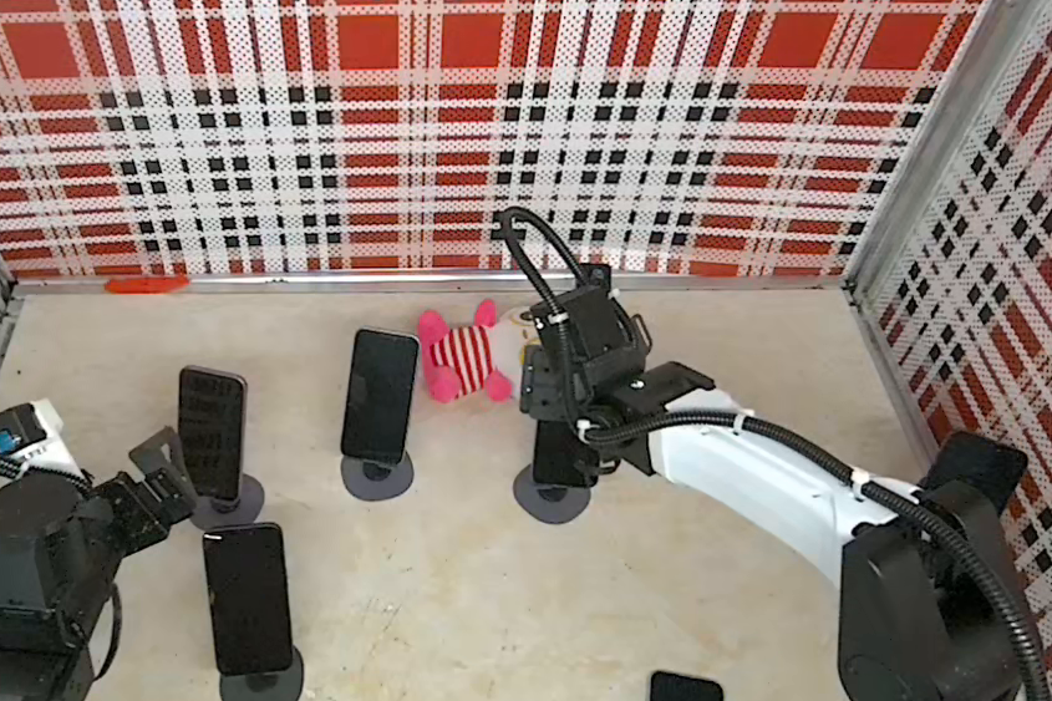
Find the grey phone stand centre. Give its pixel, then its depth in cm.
(553, 504), 101.8 cm
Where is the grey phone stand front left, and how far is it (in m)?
(245, 692), 0.883 m
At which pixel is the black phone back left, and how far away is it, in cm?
(213, 404), 92.4 cm
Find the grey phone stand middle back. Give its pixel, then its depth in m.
(365, 478), 1.038 m
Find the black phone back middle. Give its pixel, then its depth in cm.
(375, 420), 96.4 cm
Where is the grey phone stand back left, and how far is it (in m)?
(247, 511), 1.013 m
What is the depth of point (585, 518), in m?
1.01
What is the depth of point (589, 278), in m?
0.82
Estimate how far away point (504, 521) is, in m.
1.01
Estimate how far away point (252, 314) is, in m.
1.21
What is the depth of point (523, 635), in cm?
92.3
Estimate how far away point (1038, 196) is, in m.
0.94
